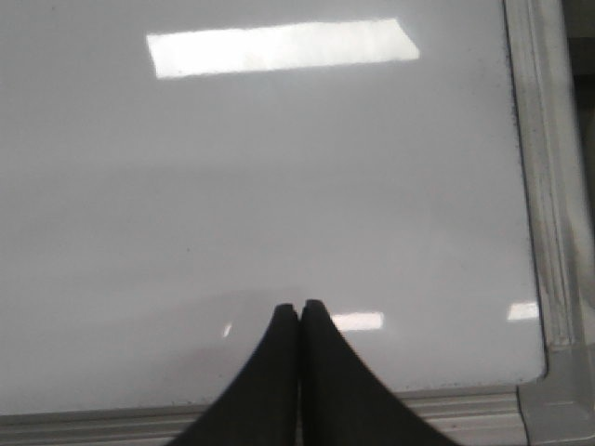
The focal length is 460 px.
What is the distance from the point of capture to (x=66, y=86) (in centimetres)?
17.2

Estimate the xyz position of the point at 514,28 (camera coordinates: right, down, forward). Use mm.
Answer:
(86, -72, 181)

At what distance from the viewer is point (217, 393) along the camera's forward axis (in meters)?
0.15

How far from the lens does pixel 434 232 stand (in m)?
0.17

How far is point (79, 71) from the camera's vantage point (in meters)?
0.17

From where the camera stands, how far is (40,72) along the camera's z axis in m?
0.17

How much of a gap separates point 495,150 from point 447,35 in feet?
0.16

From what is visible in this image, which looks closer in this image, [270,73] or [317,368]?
[317,368]

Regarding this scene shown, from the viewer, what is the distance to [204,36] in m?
0.17

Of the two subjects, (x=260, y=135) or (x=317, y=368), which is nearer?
(x=317, y=368)

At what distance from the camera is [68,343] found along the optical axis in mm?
155

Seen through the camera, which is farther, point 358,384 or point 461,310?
point 461,310

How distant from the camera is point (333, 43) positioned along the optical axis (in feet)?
0.57

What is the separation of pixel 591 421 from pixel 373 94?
0.14 meters

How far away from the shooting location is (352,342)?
0.535ft

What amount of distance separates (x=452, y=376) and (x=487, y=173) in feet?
0.25

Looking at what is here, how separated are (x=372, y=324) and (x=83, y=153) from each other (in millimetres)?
123

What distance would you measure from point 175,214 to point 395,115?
0.09 m

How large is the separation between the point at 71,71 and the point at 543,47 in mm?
180

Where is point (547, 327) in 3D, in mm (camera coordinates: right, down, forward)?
(93, 42, 169)

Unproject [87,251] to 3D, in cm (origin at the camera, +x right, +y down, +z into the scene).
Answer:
(-7.4, 1.4, 16.5)
